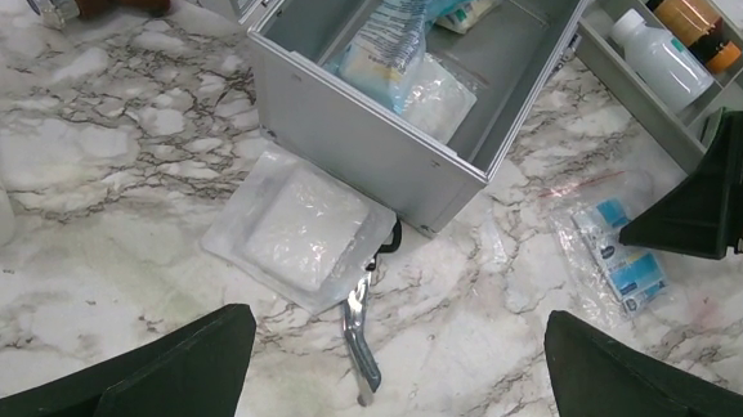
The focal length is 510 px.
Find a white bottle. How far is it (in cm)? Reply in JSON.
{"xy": [657, 54], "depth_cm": 44.5}
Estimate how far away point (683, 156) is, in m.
0.461
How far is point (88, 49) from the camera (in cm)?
37.0
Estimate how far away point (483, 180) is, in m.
0.286
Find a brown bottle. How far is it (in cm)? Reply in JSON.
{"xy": [683, 9], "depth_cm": 46.6}
